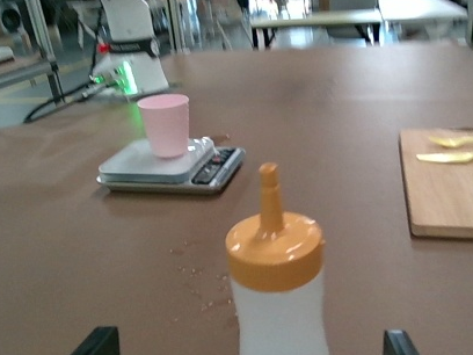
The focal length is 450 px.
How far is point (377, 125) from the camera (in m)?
0.884
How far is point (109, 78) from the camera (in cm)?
118.3
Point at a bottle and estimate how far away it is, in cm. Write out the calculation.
Pixel: (279, 340)
Edge pixels: (237, 311), (322, 305)
Apparent size = sqrt((322 - 237)^2 + (311 - 305)^2) = 85 px
Actual size: about 4.8 cm
Depth = focal length * actual size / apparent size = 450 * 4.8 / 85 = 25.4 cm
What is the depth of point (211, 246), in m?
0.532
